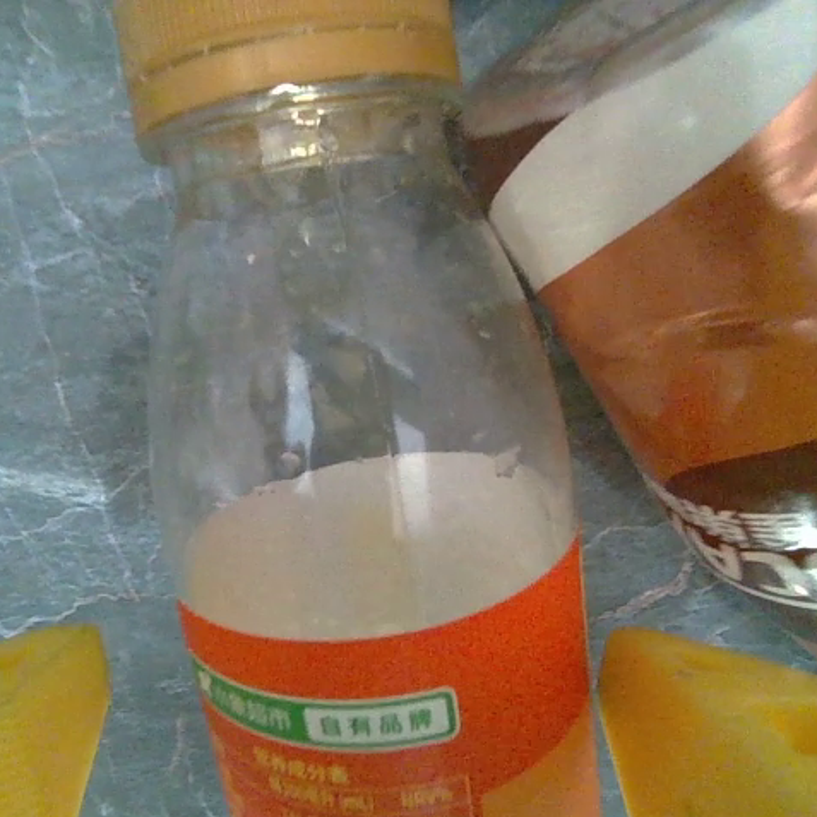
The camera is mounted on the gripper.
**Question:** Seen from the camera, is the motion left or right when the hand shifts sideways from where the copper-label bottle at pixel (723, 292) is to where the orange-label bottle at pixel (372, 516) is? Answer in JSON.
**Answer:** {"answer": "left"}

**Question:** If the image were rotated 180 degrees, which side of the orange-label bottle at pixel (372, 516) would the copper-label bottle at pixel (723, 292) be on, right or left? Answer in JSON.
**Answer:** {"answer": "left"}

